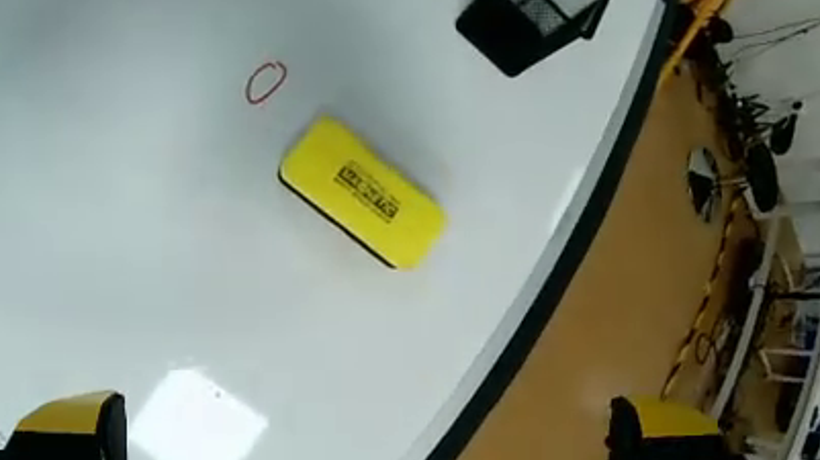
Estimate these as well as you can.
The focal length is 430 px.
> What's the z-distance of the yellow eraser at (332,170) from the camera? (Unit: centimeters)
27.1 centimeters
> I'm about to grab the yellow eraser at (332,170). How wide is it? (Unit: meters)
0.051 meters
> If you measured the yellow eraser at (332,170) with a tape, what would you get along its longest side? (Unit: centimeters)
10.9 centimeters
